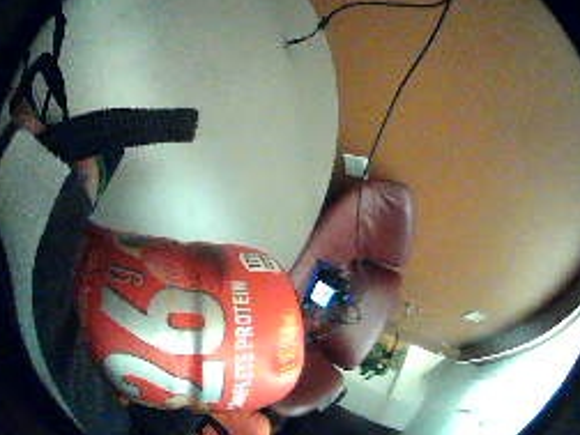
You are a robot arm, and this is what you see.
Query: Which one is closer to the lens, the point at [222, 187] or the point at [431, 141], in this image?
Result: The point at [222, 187]
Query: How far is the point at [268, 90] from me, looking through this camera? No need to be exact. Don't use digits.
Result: Two hundred ninety-one millimetres
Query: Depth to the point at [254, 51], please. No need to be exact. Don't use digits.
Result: Two hundred thirty-two millimetres
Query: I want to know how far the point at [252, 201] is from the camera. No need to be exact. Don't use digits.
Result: Three hundred fifty-one millimetres
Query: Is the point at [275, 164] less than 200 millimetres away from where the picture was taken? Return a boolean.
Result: False
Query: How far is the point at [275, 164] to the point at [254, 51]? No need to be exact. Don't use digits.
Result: Two hundred thirty-five millimetres
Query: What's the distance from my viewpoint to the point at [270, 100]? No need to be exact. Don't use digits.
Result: Three hundred four millimetres
